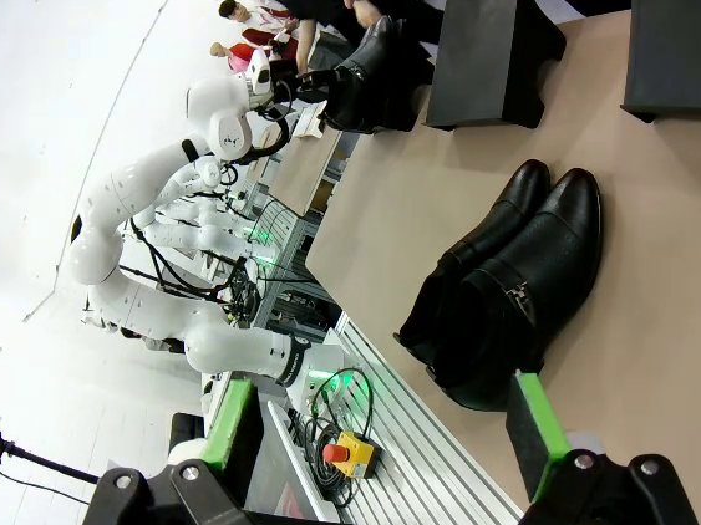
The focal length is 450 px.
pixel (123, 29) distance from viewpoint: 360 centimetres
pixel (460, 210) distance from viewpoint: 66 centimetres
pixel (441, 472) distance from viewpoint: 68 centimetres
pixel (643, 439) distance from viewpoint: 29 centimetres
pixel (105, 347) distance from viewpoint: 363 centimetres
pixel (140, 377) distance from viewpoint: 352 centimetres
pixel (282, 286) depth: 208 centimetres
